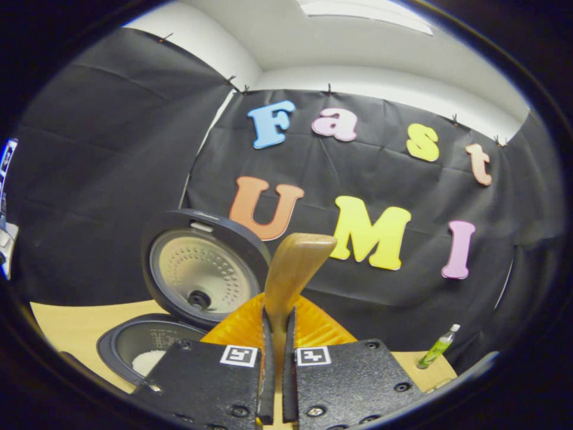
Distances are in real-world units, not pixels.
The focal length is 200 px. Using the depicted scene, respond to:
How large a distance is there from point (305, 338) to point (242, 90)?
1.486 metres

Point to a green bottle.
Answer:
[437, 346]

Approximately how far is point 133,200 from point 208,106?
72.3 cm

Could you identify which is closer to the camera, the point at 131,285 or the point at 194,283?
the point at 194,283

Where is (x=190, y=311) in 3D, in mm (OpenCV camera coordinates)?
(-163, 188, 261)

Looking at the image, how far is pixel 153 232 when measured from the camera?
0.235 metres

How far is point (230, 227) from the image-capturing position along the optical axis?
220 millimetres

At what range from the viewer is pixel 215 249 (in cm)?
23.8

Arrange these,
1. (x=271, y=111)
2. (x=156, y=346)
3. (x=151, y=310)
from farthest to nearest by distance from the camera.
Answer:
(x=271, y=111), (x=151, y=310), (x=156, y=346)

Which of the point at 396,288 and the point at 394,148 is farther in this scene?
the point at 394,148

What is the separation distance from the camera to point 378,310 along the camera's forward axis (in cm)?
65.4

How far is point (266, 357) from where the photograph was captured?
0.060 metres

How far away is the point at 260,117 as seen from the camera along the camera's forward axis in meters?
0.957

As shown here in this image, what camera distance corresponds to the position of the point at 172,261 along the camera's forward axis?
254 mm

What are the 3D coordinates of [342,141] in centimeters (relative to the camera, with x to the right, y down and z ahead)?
(27.9, -41.0, 86.3)

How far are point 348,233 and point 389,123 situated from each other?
727 mm

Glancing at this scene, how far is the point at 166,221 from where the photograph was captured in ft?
0.747

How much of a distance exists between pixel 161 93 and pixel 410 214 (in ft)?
4.543
